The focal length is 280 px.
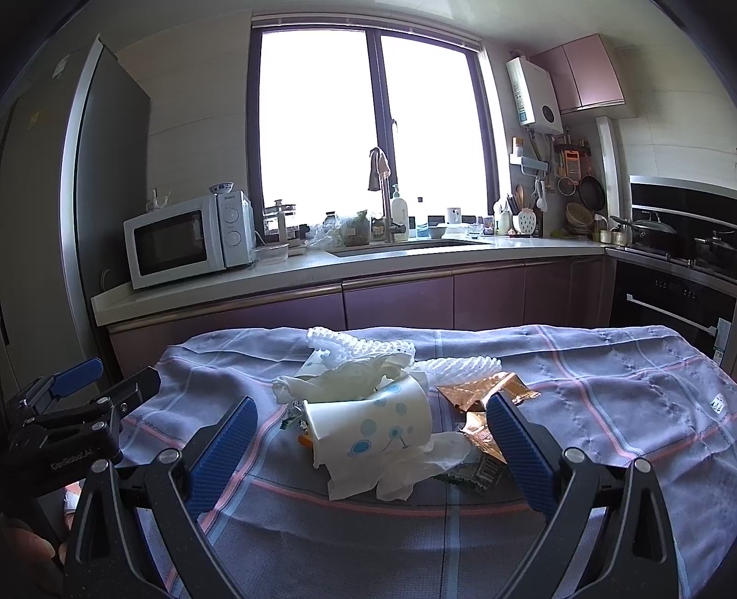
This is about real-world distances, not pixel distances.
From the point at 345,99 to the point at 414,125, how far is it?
425 mm

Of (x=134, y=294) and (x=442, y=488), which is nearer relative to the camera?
(x=442, y=488)

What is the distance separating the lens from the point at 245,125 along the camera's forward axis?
98.3 cm

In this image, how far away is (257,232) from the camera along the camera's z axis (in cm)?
113.9

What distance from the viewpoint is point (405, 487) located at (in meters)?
0.18

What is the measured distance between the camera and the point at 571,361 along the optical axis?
31.2 cm

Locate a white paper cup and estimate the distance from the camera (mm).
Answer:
(369, 429), 156 mm

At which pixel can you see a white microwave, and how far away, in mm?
(184, 240), 746 mm

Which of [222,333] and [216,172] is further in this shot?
[216,172]

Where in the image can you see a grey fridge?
(55, 231)

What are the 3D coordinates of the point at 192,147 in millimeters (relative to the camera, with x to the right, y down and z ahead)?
(-812, -787, 926)

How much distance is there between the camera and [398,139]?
1.34 metres

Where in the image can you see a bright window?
[373, 138]

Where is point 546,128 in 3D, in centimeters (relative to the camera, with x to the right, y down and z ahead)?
(117.4, -126.5, 128.3)

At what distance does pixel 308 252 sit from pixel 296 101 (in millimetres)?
876

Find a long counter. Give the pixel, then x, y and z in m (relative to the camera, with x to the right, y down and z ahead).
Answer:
(415, 263), at (0.129, -0.160, 0.792)

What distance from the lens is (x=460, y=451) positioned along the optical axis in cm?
18.1

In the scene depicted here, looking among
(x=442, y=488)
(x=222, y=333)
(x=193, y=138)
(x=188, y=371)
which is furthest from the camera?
(x=193, y=138)

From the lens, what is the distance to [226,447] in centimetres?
8.6

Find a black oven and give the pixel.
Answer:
(668, 295)

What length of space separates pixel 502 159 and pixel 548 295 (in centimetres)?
100.7

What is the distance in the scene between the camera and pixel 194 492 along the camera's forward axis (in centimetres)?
6.0

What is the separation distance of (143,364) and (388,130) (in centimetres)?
153.3
